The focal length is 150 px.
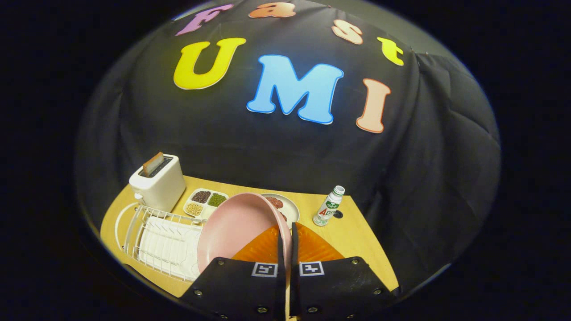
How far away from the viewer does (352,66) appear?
43.4cm

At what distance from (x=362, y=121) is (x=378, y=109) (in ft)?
0.388

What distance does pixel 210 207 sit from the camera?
0.437 meters

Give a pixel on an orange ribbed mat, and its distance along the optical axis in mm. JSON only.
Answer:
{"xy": [312, 247], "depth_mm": 92}

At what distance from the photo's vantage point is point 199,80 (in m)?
0.396

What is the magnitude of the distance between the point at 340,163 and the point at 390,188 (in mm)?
392

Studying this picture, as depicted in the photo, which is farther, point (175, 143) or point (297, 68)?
point (175, 143)

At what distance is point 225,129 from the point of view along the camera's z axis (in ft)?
1.706

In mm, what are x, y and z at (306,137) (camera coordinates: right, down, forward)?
(69, -131, 577)

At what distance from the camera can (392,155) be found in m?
0.669

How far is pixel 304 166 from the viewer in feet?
2.093

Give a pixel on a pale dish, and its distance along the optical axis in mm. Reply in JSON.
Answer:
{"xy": [287, 207], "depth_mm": 545}

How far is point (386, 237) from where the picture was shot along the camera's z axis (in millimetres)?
615

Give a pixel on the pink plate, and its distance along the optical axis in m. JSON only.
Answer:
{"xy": [238, 229], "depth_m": 0.197}

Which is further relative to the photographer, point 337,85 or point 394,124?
point 394,124

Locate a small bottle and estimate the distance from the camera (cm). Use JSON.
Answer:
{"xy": [328, 206], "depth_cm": 44.3}

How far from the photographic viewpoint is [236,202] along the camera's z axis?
8.23 inches

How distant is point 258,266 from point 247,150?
1.809 ft

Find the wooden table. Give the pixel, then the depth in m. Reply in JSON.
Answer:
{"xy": [357, 236], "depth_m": 0.463}

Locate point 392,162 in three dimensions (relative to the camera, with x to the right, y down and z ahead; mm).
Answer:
(595, -23, 693)

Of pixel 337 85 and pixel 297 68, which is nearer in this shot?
pixel 297 68

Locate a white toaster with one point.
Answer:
(158, 183)

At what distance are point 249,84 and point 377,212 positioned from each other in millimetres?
1031
